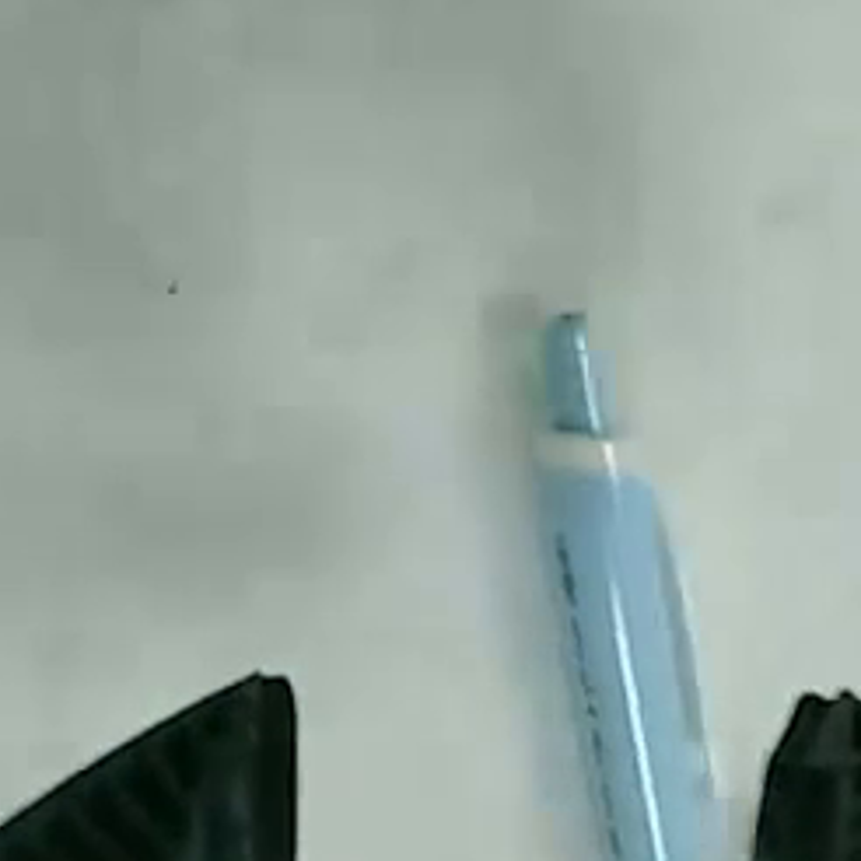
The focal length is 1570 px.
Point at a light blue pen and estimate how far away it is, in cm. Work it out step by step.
Pixel: (638, 694)
Opposite edges: (605, 845), (722, 825)
Size in the image = sqrt((722 - 605)^2 + (845 - 825)^2) = 119 px
True size ≈ 1.4 cm
Depth = focal length * true size / size in the image = 1570 * 1.4 / 119 = 18.5 cm
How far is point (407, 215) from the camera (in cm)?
15.4
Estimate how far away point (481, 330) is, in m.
0.16
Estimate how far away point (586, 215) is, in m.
0.16
